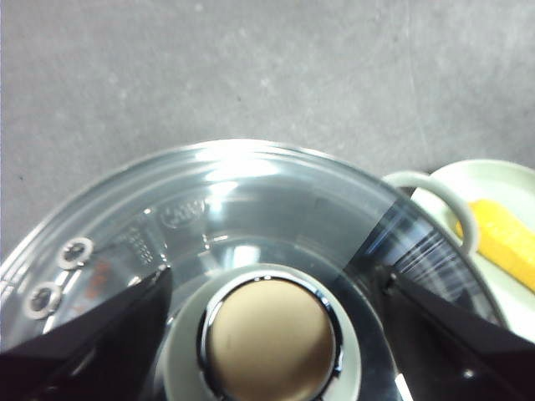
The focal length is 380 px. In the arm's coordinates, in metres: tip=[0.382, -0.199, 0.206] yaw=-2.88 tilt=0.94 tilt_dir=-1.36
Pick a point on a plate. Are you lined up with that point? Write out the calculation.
Plate: at (506, 183)
Spot straight below the gripper: (273, 277)
Error right in the image ≈ 0.246 m
Error up in the image ≈ 0.172 m
Image right, in the arm's axes = (cos(yaw), sin(yaw)) = (cos(-2.88), sin(-2.88)) = (-0.966, -0.259)
Image up, in the arm's axes = (-sin(yaw), cos(yaw)) = (0.259, -0.966)
Move = error right · image right + error up · image up = 0.246 · (-0.966, -0.259) + 0.172 · (0.259, -0.966) = (-0.193, -0.230) m
Target = tip + move = (0.382, -0.199) + (-0.193, -0.230) = (0.189, -0.429) m
Length of the move = √((-0.193)² + (-0.230)²) = 0.300 m
Lined up (within 0.02 m)? 0.300 ≥ 0.02, so no
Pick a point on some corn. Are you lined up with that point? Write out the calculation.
Corn: at (507, 241)
Spot straight below the gripper: (273, 277)
Error right in the image ≈ 0.206 m
Error up in the image ≈ 0.094 m
Image right, in the arm's axes = (cos(yaw), sin(yaw)) = (cos(-2.88), sin(-2.88)) = (-0.966, -0.259)
Image up, in the arm's axes = (-sin(yaw), cos(yaw)) = (0.259, -0.966)
Move = error right · image right + error up · image up = 0.206 · (-0.966, -0.259) + 0.094 · (0.259, -0.966) = (-0.175, -0.144) m
Target = tip + move = (0.382, -0.199) + (-0.175, -0.144) = (0.207, -0.343) m
Length of the move = √((-0.175)² + (-0.144)²) = 0.227 m
Lined up (within 0.02 m)? 0.227 ≥ 0.02, so no
